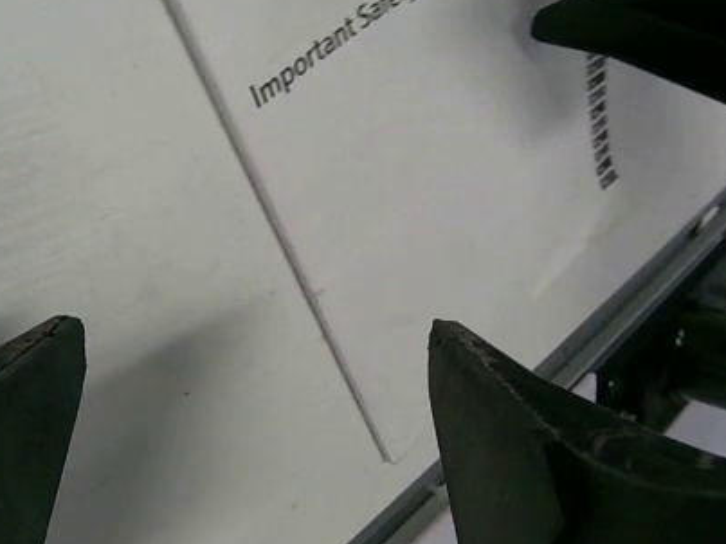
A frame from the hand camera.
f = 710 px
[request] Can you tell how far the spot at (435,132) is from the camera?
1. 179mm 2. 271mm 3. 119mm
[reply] 2
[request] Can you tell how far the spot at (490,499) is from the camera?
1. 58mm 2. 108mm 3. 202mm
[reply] 2
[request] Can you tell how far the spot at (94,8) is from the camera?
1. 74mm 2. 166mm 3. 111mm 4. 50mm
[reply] 2
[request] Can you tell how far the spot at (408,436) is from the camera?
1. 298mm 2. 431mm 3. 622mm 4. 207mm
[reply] 1
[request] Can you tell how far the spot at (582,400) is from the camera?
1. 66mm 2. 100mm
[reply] 2
